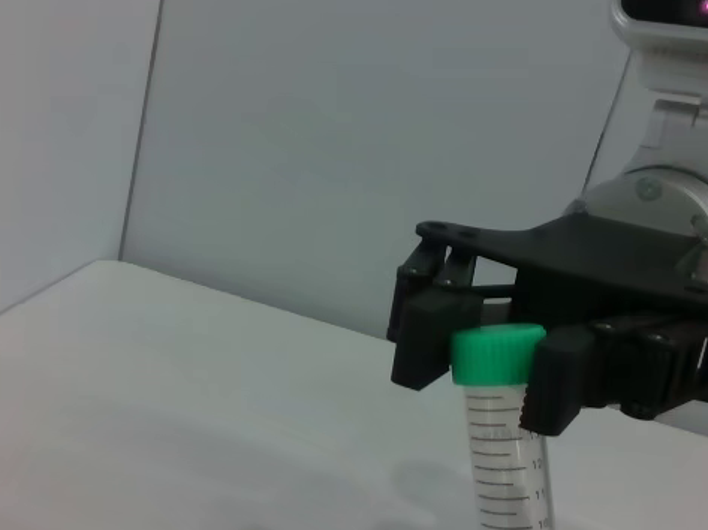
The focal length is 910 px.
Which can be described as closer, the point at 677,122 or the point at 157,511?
the point at 677,122

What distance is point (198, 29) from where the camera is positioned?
782 millimetres

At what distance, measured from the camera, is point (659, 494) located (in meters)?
0.67

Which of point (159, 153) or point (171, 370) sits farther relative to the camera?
point (159, 153)

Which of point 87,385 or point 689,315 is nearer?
point 689,315

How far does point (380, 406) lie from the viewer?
2.234ft

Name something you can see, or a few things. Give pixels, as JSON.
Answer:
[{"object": "test tube", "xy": [509, 520]}]

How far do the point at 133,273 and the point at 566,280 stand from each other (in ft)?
1.97

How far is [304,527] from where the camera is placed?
1.682ft

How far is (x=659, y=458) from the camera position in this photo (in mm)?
725

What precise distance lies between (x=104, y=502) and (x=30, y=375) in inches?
5.59

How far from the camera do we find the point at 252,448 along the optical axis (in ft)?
1.90

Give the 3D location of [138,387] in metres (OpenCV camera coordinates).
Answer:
(-0.146, 0.083, 0.614)

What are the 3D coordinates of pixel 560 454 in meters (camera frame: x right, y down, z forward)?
(0.154, 0.142, 0.685)

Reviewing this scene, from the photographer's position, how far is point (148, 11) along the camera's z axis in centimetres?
76.4

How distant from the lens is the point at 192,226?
0.83m

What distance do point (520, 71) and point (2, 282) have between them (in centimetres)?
43.3

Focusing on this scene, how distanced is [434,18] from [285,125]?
0.503 feet
